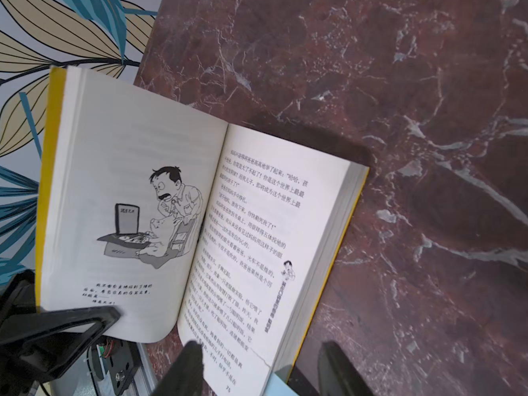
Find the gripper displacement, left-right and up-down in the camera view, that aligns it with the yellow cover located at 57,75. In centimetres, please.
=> In its own frame, the gripper should go toward the yellow cover located at 57,75 by 11.9 cm left and 7.9 cm up.
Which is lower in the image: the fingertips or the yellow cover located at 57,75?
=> The fingertips are lower in the image.
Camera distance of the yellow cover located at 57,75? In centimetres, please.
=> The depth of the yellow cover located at 57,75 is 15.6 cm.
